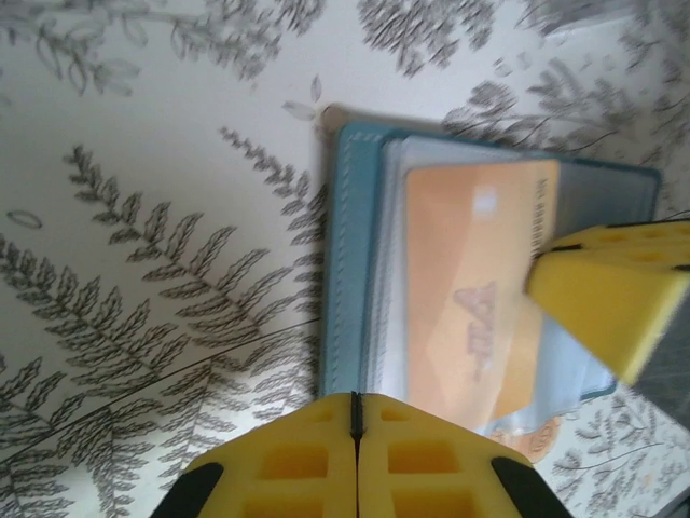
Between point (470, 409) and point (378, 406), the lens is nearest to point (378, 406).
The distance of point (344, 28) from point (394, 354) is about 3.4in.
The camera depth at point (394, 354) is 4.7in.
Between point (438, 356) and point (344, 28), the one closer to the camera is point (344, 28).
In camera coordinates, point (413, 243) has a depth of 4.5in.
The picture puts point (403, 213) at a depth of 4.4in.
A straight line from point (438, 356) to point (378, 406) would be 1.9in long.
